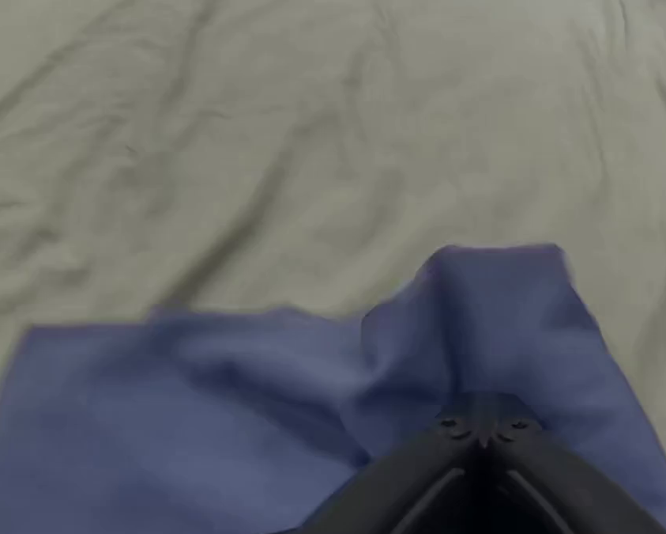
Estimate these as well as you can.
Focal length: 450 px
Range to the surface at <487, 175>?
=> ~24.4 cm
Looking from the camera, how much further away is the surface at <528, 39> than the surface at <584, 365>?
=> ~23.6 cm
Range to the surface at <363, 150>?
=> ~26.2 cm
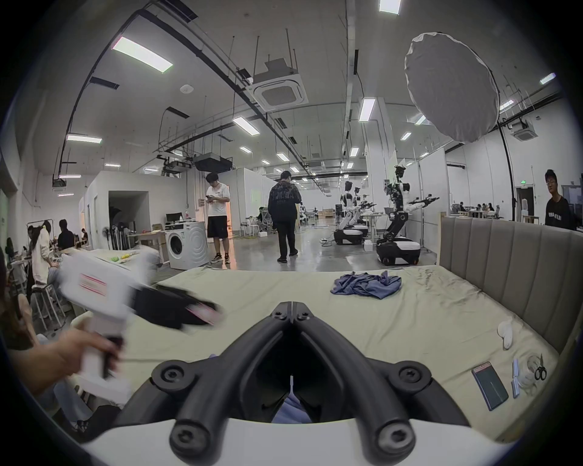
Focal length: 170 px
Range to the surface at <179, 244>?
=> ~267.0 cm
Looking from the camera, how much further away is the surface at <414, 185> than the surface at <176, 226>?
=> ~46.2 cm
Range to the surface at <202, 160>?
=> ~605.4 cm
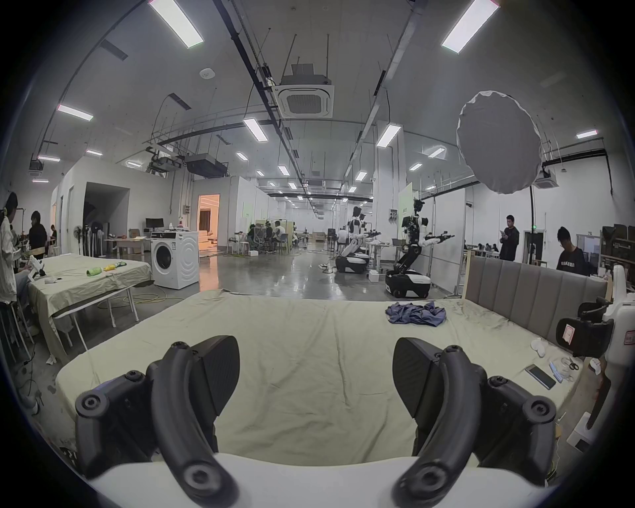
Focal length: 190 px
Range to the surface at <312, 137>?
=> ~705.4 cm
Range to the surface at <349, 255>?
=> ~454.3 cm
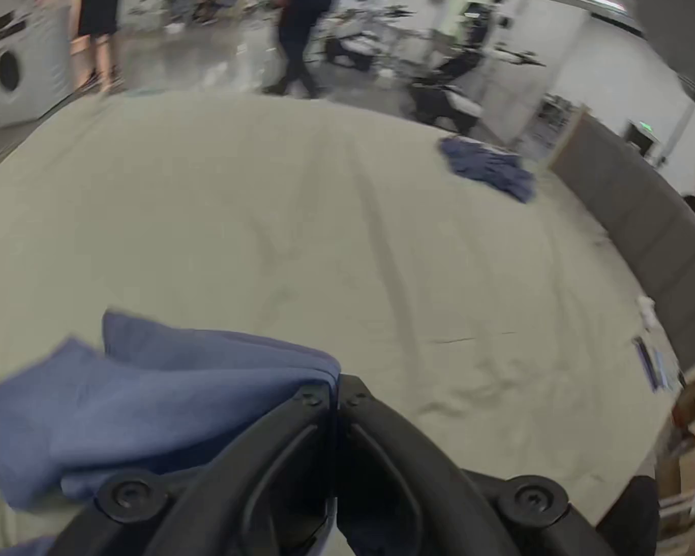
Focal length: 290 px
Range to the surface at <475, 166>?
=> ~69.9 cm
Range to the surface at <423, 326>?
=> ~35.6 cm
